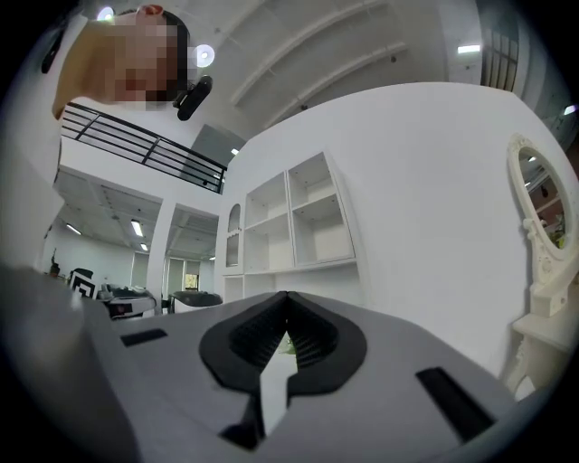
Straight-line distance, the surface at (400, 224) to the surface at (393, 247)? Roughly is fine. As the crow flies, the surface at (400, 224) to the surface at (393, 247) is 5 inches.
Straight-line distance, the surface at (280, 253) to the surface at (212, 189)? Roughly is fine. As the crow flies, the surface at (280, 253) to the surface at (212, 189) is 94 inches.
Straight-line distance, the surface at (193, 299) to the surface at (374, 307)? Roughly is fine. As the crow flies, the surface at (193, 299) to the surface at (374, 307) is 61 inches.
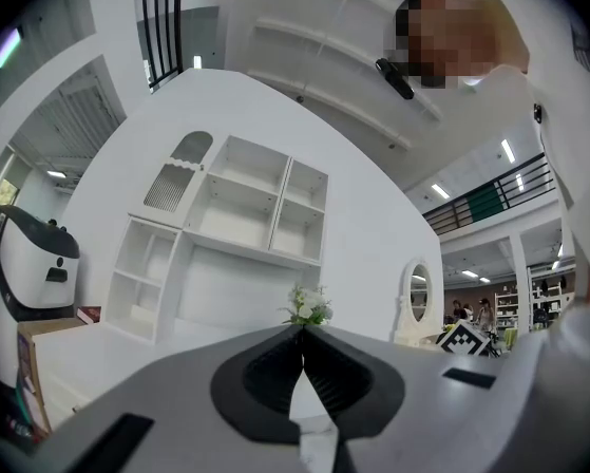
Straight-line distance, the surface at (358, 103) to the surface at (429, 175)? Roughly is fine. As the crow flies, the surface at (358, 103) to the surface at (429, 175) is 122 inches.
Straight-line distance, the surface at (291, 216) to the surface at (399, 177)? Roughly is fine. As the crow flies, the surface at (291, 216) to the surface at (399, 177) is 235 inches.
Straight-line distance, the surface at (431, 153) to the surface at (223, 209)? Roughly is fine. As the crow flies, the surface at (431, 153) to the surface at (223, 209) is 242 inches.
